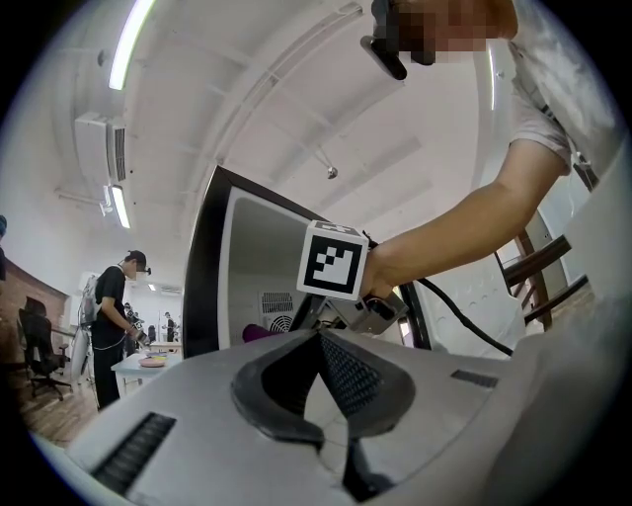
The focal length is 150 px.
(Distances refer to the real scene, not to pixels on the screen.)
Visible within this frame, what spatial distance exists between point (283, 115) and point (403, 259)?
2691mm

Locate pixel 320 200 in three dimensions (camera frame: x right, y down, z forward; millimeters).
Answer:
(79, -1226, 3370)

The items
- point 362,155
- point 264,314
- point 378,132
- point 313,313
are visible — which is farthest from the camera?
point 362,155

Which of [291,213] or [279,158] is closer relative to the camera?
[291,213]

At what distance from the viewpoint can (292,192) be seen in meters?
3.083

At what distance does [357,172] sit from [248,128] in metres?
2.218

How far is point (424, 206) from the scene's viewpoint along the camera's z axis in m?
3.656

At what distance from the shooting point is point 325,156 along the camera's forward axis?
97.31 inches

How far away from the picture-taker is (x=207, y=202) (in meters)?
0.110

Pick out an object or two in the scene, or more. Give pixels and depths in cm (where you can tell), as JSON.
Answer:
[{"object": "cloth", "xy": [259, 333], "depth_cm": 20.0}, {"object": "person", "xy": [110, 316]}]

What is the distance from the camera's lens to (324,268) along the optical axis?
0.147 metres

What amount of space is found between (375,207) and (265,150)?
114.77 inches

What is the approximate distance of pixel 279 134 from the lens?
6.565 feet

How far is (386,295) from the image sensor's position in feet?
0.605

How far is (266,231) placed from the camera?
0.673ft

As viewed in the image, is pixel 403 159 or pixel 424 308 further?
pixel 403 159

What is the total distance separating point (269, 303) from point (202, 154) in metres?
2.871

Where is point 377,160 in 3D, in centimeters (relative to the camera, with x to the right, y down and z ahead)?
(124.4, -188.8, 265.2)
